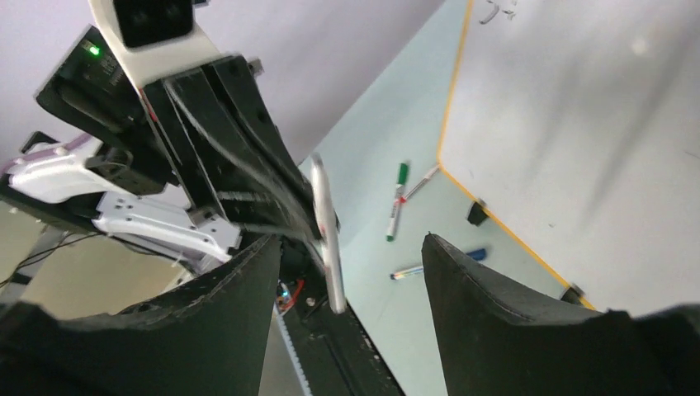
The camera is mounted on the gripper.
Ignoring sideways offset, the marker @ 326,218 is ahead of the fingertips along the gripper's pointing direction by 30 mm.
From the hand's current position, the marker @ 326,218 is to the left.
